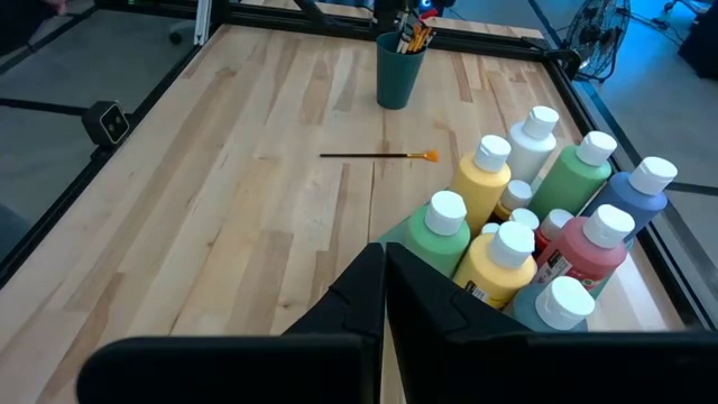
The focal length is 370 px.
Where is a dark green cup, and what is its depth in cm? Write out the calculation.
Pixel: (397, 66)
Edge pixels: (377, 71), (417, 71)
Size in pixels = 417 - 377 = 40 px
Physical size ≈ 6.4 cm
Distance from the camera = focal length · physical size / size in pixels = 370 · 6.4 / 40 = 59.2 cm
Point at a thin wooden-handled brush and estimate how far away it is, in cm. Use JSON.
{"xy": [430, 155], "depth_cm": 55.9}
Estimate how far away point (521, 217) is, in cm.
35.3
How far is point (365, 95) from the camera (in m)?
0.652
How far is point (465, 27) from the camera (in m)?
0.871
